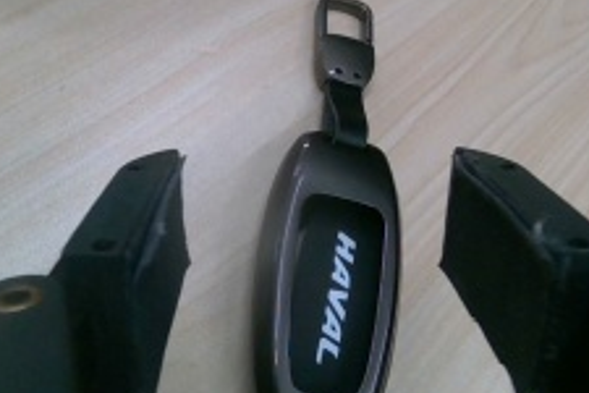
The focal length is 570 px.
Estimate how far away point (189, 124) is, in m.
0.183
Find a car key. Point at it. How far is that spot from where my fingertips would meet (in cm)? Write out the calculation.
Where the fingertips would meet: at (310, 195), depth ≈ 11.4 cm
Car key: at (328, 247), depth ≈ 16.0 cm
Ahead = object depth - fingertip depth = 16.0 - 11.4 = 4.6 cm
Right of the fingertips ≈ 0.9 cm
Down from the fingertips ≈ 1.8 cm
Total distance = √(ahead² + right² + down²) = √(4.6² + 0.9² + 1.8²) = 5.0 cm
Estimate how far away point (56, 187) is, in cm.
16.4
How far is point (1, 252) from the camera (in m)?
0.153
